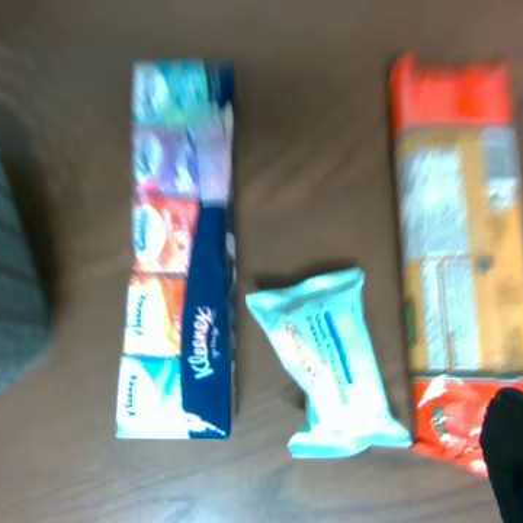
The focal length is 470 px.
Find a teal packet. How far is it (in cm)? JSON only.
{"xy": [310, 313], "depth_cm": 32.4}
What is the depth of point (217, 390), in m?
0.30
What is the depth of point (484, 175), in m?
0.34
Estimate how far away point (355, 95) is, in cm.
39.1
